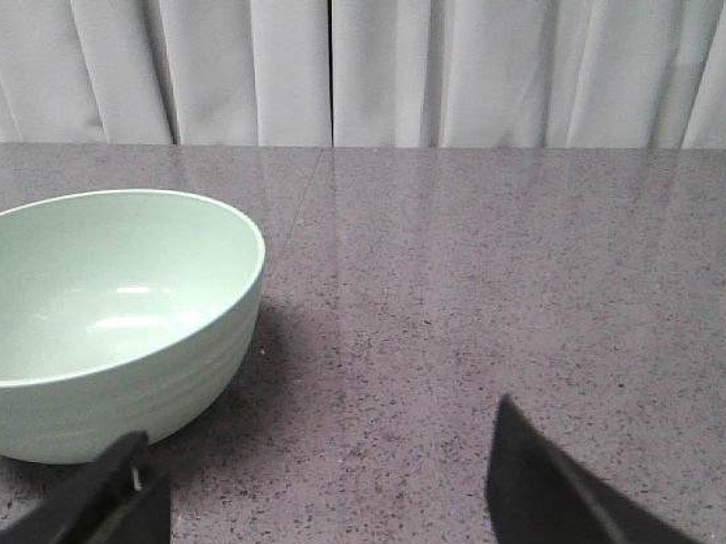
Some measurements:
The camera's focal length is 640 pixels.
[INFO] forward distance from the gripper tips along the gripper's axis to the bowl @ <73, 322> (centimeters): 29.4
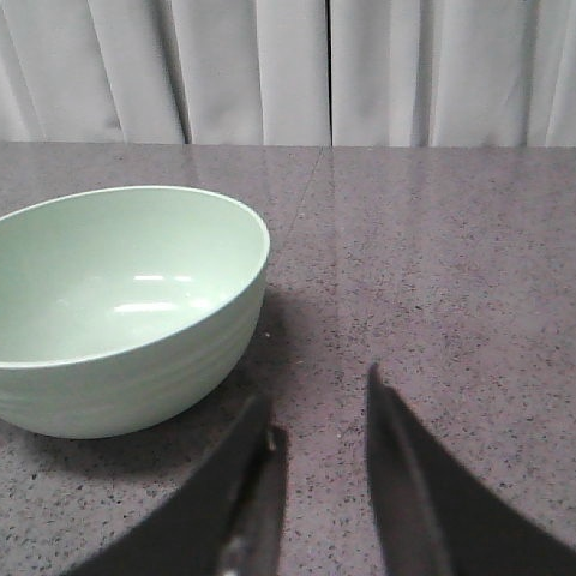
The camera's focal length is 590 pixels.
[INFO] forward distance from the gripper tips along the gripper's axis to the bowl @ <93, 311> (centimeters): 29.0
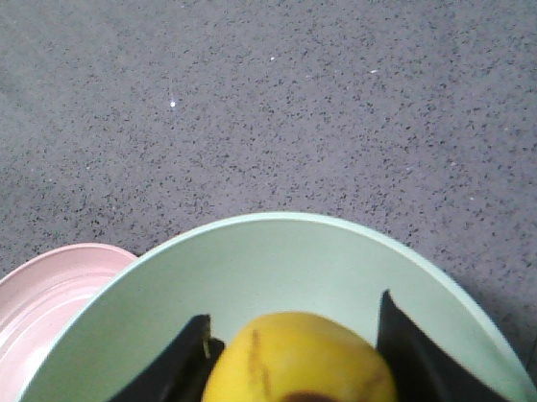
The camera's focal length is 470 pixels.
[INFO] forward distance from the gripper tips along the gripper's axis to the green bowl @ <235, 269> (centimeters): 9.8
